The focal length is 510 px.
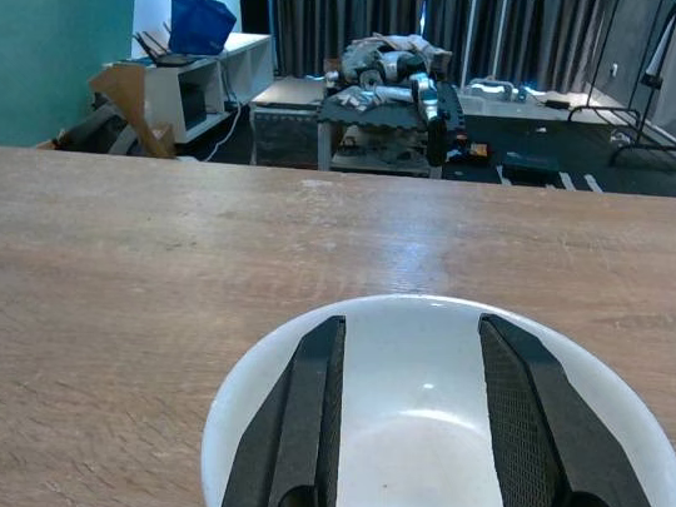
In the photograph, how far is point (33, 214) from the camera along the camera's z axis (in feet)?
1.368

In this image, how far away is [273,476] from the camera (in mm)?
68

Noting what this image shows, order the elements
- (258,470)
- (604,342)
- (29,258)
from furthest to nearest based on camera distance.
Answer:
(29,258), (604,342), (258,470)

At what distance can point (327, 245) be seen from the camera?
37.7cm

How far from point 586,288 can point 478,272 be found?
69 millimetres

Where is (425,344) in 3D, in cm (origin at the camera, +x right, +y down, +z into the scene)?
(3.8, 4.0, 22.3)

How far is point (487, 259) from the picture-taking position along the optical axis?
36.2cm

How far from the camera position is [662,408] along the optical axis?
0.231 m

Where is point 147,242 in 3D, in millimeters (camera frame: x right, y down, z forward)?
(-140, -8, 378)

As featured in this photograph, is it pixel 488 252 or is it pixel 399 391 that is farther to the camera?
pixel 488 252

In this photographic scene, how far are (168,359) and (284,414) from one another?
0.205 meters

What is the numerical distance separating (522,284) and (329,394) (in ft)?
0.903

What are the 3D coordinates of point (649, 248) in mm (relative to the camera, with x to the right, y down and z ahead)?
(237, -4, 378)

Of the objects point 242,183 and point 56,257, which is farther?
point 242,183

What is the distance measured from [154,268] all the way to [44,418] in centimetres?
13.1

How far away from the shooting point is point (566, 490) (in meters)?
0.065

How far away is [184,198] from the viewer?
1.486 feet

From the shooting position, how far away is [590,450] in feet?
0.227

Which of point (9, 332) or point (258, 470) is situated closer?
point (258, 470)

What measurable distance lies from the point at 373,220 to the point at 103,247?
0.203 meters

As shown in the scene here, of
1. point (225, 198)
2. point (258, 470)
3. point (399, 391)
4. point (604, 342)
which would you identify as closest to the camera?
point (258, 470)

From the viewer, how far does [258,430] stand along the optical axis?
0.248ft

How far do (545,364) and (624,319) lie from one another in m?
0.250
